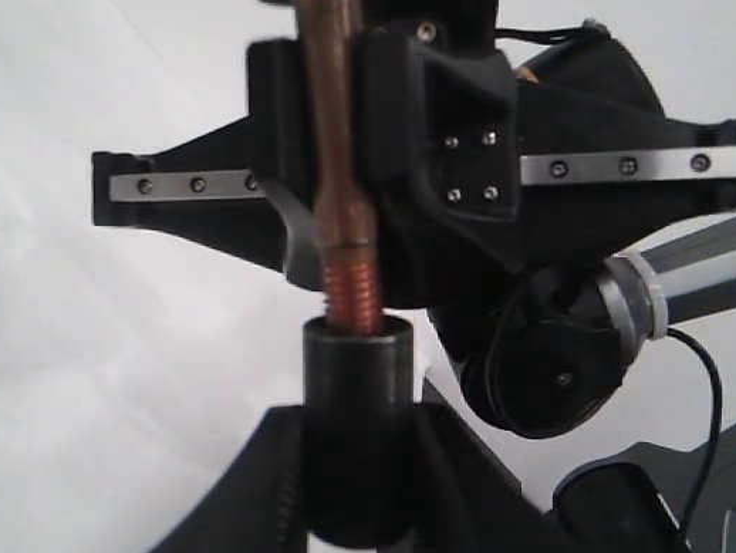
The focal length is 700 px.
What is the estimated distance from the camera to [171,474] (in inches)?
14.08

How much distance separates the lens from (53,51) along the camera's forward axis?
1.850 feet

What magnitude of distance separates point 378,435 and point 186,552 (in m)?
0.038

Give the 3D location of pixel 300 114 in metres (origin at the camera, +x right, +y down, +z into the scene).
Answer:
(-0.010, -0.023, 0.101)

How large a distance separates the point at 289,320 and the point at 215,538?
1.672 feet

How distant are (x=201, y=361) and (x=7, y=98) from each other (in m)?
0.224

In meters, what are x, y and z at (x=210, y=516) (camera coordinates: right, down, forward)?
(-0.018, 0.028, 0.082)

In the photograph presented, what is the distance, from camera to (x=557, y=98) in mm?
160

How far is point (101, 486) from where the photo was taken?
31.9 cm

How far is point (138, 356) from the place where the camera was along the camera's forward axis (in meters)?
0.400

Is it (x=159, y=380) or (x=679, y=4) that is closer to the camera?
(x=159, y=380)

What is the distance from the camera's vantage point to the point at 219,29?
712mm

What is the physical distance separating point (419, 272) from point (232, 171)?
57mm

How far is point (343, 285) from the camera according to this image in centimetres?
10.5

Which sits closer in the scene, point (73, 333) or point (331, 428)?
point (331, 428)

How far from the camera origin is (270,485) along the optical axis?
0.089 m

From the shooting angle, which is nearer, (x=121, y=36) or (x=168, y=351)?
(x=168, y=351)
